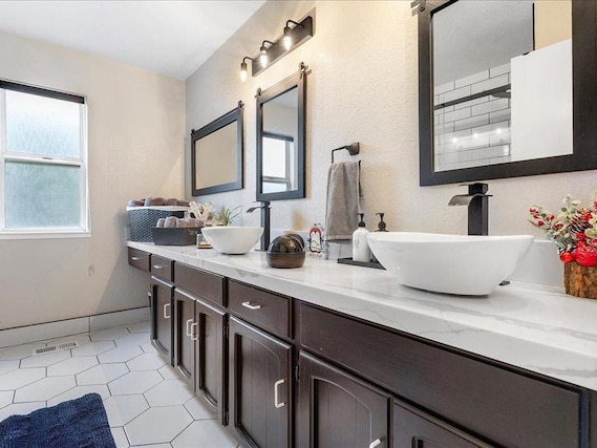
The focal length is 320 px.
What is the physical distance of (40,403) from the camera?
180 centimetres

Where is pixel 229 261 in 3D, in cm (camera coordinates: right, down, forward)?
(-33, 18, 153)

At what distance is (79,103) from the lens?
286 cm

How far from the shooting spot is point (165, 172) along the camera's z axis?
10.9ft

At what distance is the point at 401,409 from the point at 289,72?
6.28 feet

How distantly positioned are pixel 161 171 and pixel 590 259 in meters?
3.33

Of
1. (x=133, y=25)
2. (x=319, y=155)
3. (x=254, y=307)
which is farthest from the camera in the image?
(x=133, y=25)

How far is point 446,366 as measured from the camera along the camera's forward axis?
657mm

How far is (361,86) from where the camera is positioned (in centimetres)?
158

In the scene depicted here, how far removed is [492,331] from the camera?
59 cm

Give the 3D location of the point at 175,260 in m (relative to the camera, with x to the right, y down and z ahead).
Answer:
(-0.76, 0.23, 1.96)

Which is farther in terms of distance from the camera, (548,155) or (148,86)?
(148,86)

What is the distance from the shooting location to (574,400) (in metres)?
0.51

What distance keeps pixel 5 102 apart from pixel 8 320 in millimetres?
1781

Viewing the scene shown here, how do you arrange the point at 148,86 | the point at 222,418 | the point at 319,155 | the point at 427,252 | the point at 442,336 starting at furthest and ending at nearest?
1. the point at 148,86
2. the point at 319,155
3. the point at 222,418
4. the point at 427,252
5. the point at 442,336

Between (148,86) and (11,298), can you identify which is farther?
(148,86)

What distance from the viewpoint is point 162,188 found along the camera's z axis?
332 cm

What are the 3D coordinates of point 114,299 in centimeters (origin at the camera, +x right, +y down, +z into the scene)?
(-178, 73, 306)

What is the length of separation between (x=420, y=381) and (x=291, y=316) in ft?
1.55

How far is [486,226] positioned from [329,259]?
29.2 inches

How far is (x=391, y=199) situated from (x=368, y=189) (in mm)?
139

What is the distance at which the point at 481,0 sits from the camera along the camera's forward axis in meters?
1.21

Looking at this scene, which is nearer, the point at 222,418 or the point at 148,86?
the point at 222,418
